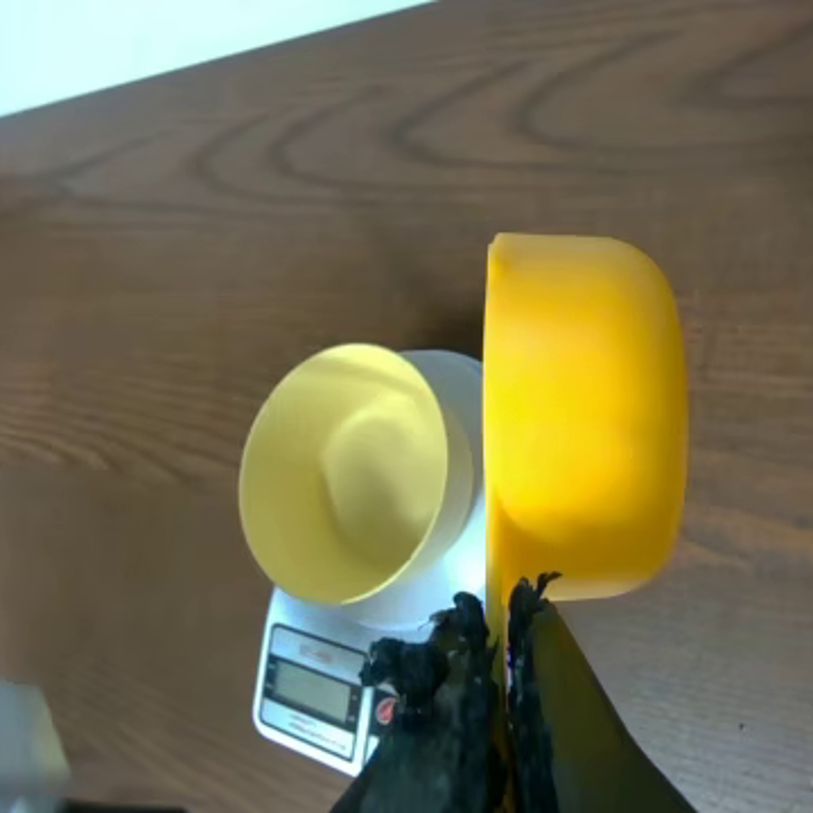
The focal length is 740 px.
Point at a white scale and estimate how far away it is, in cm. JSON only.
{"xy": [321, 714], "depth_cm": 38.3}
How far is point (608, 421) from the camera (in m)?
0.102
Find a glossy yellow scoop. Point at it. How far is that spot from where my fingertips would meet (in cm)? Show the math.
Where the fingertips would meet: at (476, 671), depth ≈ 9.5 cm
Glossy yellow scoop: at (583, 328), depth ≈ 10.4 cm
Forward = object depth − fingertip depth = 10.4 − 9.5 = 0.9 cm
Right of the fingertips ≈ 1.5 cm
Down from the fingertips ≈ -4.5 cm
Distance = √(forward² + right² + down²) = √(0.9² + 1.5² + (-4.5)²) = 4.8 cm
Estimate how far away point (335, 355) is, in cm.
35.1
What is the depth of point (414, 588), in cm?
35.1
